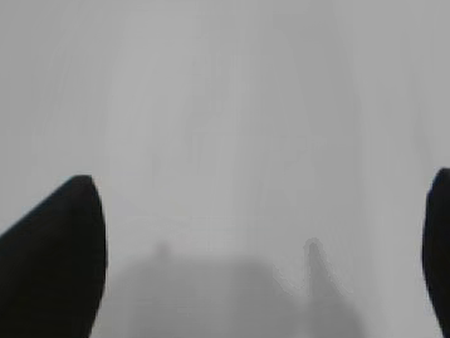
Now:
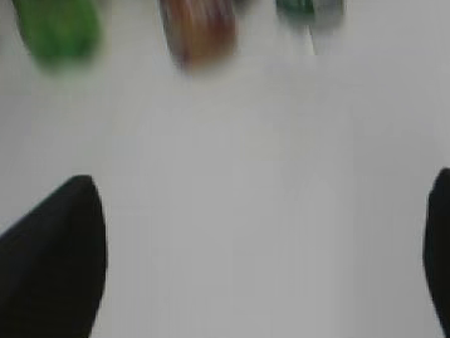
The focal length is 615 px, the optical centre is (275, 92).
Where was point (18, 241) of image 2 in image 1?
on the gripper
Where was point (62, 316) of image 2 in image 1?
on the gripper
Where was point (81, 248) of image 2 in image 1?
on the gripper
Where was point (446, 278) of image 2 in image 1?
on the gripper
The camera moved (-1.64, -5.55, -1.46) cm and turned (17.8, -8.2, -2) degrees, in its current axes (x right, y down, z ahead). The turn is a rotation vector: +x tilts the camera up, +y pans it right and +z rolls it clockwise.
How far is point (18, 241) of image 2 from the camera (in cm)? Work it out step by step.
In image 1: it moves with the camera, so can't triangulate
Estimated depth ≈ 9.3 cm
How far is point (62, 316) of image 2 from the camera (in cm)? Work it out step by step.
In image 1: it moves with the camera, so can't triangulate
Estimated depth ≈ 10.0 cm
